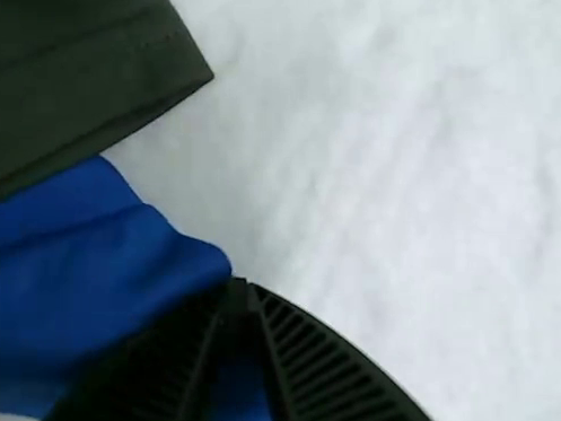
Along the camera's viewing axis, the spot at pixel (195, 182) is 0.125 m out.
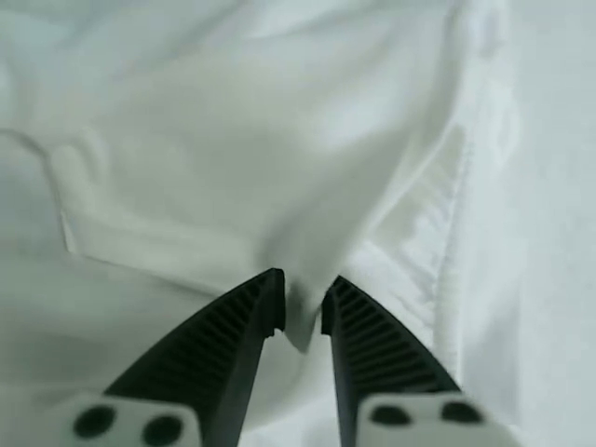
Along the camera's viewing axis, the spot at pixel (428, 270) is 0.148 m out.
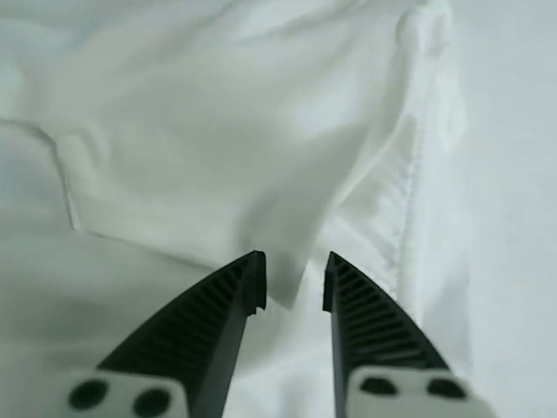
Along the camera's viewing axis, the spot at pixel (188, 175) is 0.159 m out.
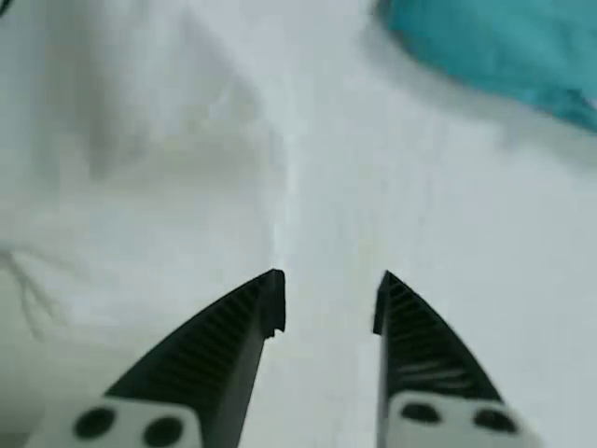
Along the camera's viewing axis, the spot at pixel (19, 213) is 0.201 m out.
